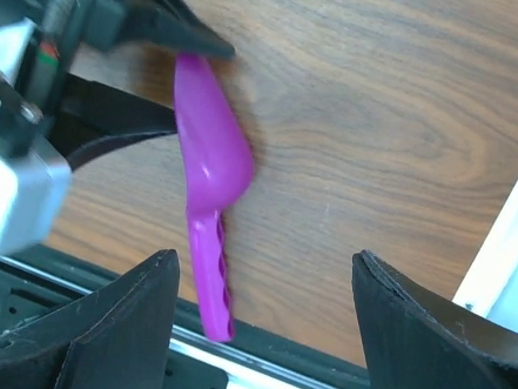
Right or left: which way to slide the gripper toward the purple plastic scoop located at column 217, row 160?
Left, that's it.
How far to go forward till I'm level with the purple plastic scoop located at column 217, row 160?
Approximately 12.8 centimeters.
